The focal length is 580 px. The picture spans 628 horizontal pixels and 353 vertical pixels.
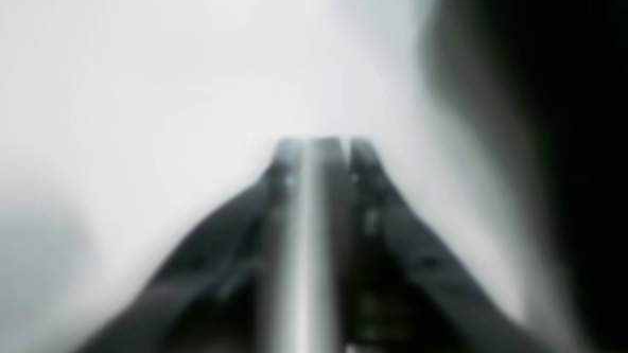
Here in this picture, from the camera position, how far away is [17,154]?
7.11 inches

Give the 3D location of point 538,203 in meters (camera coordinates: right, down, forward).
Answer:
(0.080, 0.009, 0.205)

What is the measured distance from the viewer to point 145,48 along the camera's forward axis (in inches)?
7.73

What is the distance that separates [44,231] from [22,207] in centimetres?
1.0

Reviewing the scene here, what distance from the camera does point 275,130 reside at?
197 millimetres

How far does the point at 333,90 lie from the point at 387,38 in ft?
0.098

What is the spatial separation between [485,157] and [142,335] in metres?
0.161

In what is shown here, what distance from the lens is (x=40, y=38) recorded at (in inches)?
7.51

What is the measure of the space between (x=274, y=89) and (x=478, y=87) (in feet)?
0.249

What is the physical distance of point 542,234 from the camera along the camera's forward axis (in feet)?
0.658

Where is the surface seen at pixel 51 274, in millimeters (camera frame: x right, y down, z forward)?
(-79, 29, 173)

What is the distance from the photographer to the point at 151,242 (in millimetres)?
181

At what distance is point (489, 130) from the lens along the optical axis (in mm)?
210

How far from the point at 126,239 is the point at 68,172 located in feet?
0.093

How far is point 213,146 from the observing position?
0.192m

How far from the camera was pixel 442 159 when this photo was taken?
0.669ft

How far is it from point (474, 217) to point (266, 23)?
0.327 ft

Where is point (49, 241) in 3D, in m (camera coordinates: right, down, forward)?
(-0.081, 0.020, 0.176)
